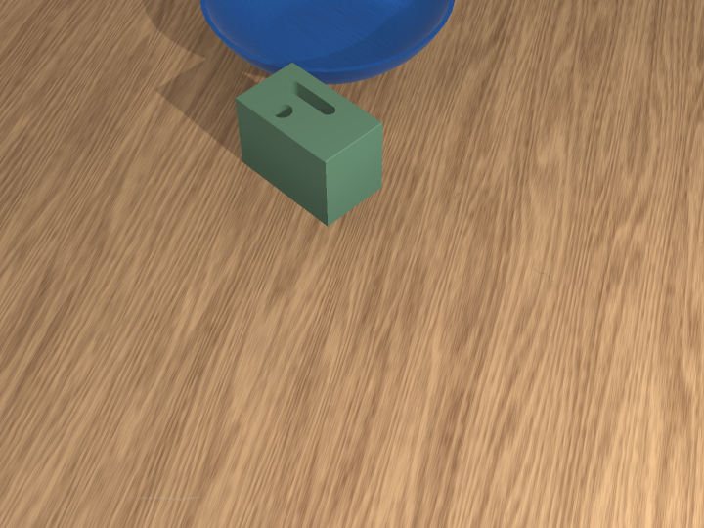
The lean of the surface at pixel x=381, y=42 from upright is 88°.
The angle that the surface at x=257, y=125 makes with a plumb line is 0°.
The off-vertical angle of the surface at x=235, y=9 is 44°.
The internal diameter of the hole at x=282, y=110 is 1 cm.
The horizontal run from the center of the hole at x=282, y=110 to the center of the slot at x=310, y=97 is 2 cm.
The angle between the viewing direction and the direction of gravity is 40°.
